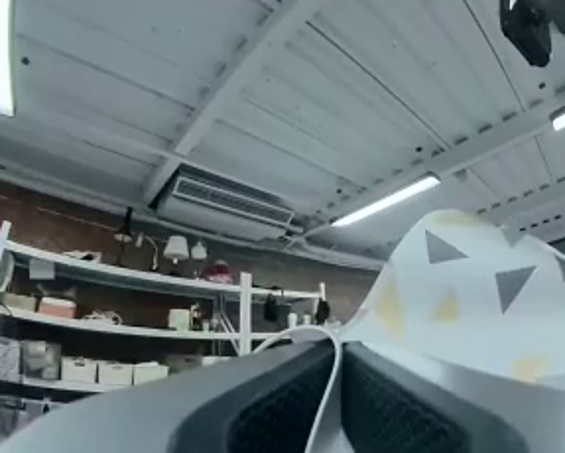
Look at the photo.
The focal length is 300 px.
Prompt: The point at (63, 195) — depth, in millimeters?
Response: Roughly 2599mm.

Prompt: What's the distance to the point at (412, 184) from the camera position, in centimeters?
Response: About 233.2cm from the camera.

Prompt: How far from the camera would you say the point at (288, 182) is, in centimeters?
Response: Roughly 309.5cm from the viewpoint.

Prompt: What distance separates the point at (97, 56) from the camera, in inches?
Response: Maybe 63.2in.

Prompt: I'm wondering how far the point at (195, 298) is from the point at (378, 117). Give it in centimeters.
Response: Around 251.3cm.

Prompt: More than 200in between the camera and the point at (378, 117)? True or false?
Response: false

